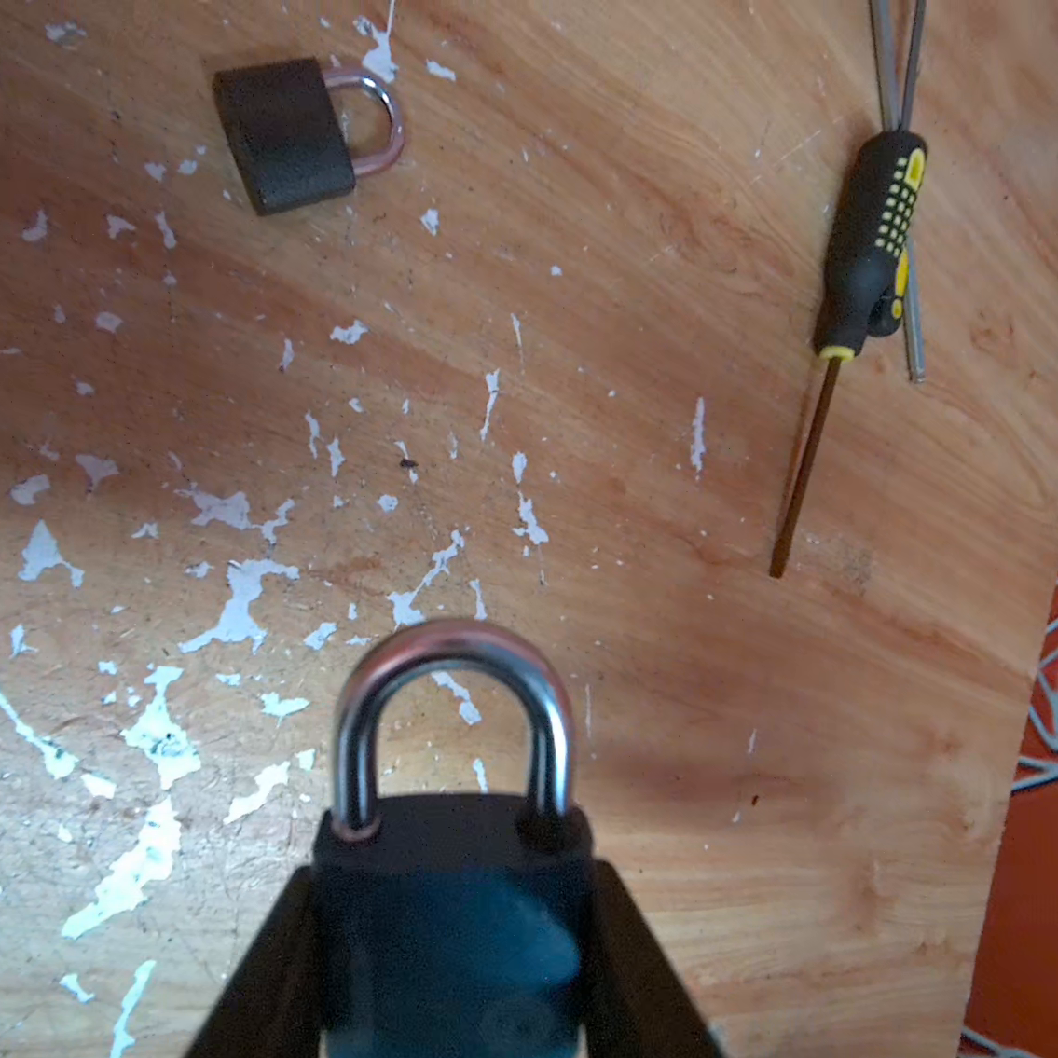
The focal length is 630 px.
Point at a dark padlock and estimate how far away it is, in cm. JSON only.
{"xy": [453, 883], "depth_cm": 7.8}
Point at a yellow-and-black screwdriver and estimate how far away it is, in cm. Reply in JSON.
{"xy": [870, 254], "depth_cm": 27.8}
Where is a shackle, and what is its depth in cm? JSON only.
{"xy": [428, 646], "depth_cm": 8.0}
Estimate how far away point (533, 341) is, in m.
0.223
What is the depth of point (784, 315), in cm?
28.5
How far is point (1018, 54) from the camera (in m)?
0.362
